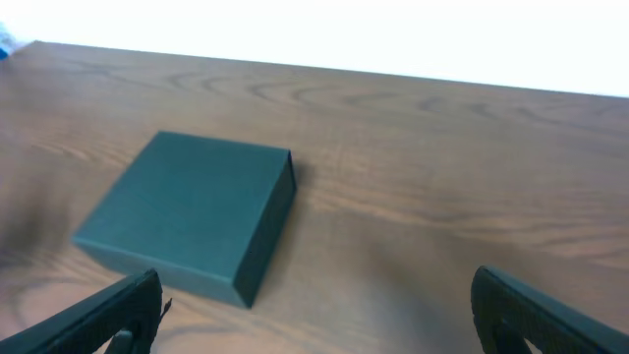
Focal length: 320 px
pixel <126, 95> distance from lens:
26.3 inches
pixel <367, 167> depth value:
19.3 inches
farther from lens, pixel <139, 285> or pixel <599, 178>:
Pixel <599, 178>
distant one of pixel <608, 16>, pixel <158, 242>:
Pixel <608, 16>
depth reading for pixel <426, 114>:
22.1 inches
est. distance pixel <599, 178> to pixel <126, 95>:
33.2 inches
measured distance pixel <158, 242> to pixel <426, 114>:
18.2 inches
